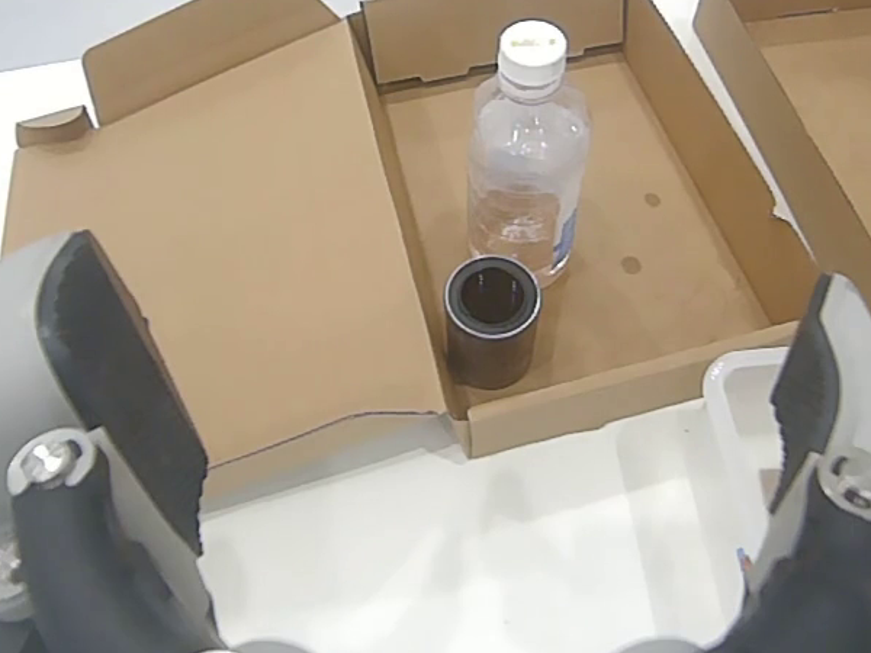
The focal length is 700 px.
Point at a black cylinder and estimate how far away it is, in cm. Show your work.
Position in the image: (494, 299)
Edge pixels: (447, 323), (536, 323)
Size in the image = 536 - 447 = 89 px
True size ≈ 4.5 cm
Depth = focal length · true size / size in the image = 700 · 4.5 / 89 = 35.4 cm
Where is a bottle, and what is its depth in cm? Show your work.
Position in the image: (532, 129)
Edge pixels: (469, 142), (585, 158)
Size in the image = √((585 - 469)² + (158 - 142)²) = 117 px
True size ≈ 5.9 cm
Depth = focal length · true size / size in the image = 700 · 5.9 / 117 = 35.3 cm
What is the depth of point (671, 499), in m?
0.38
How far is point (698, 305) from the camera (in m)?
0.44
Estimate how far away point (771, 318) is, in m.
0.43
